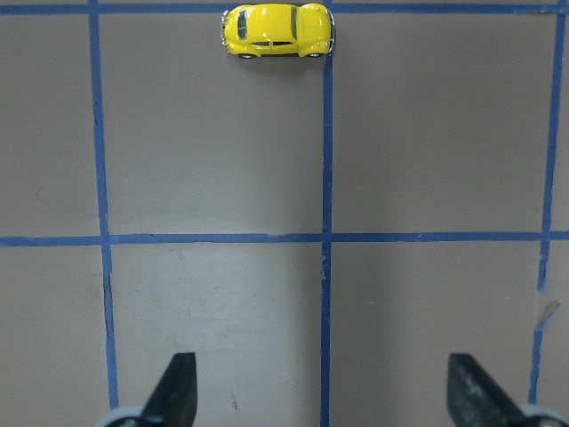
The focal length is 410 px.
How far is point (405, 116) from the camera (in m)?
0.439
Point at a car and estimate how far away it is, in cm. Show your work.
Pixel: (271, 28)
Endpoints: (220, 31), (334, 30)
Size in the image = sqrt((334 - 220)^2 + (31 - 30)^2) = 114 px
Physical size: about 11.4 cm
Distance from the camera = focal length * physical size / size in the image = 410 * 11.4 / 114 = 41.0 cm
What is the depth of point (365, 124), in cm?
44.0
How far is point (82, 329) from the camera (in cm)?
46.3
